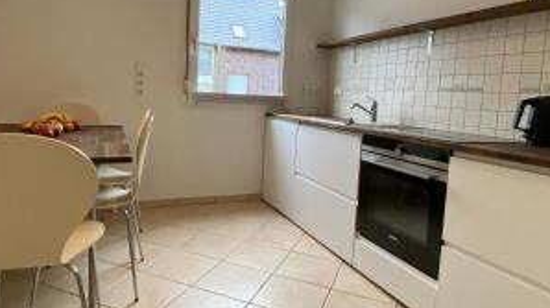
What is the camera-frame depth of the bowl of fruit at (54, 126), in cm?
205.6
